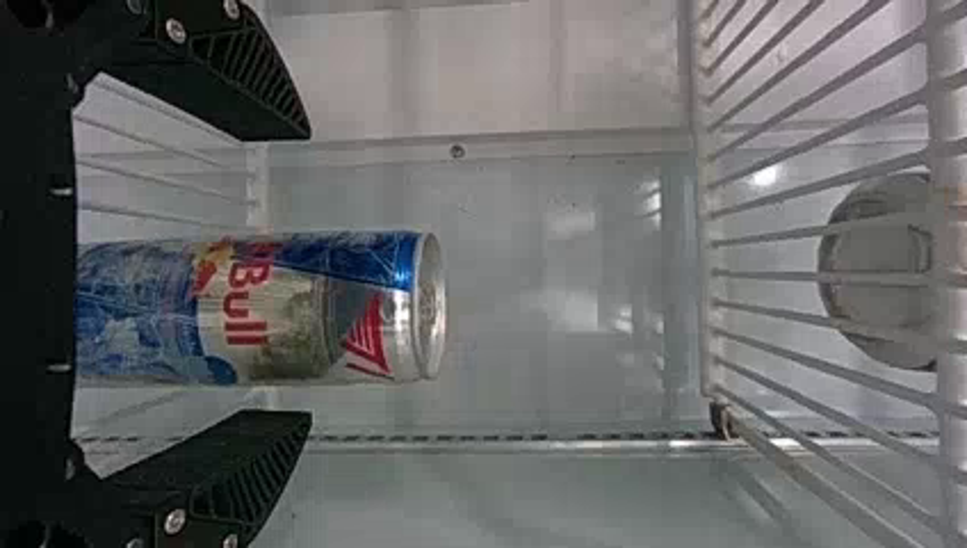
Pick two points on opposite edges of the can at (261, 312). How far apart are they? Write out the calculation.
Real size ≈ 4.7 cm
Edge pixels: (259, 235), (263, 379)
Size in pixels = √((263 − 259)² + (379 − 235)²) = 144 px
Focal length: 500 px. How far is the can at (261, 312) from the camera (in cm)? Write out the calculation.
Depth = focal length × real size ÷ size in pixels = 500 × 4.7 ÷ 144 = 16.3 cm
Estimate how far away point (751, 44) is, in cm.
28.9
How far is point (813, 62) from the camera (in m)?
0.296
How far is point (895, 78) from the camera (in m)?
0.295
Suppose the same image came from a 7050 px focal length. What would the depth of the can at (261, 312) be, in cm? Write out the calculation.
Depth = focal length × real size ÷ size in pixels = 7050 × 4.7 ÷ 144 = 230.1 cm
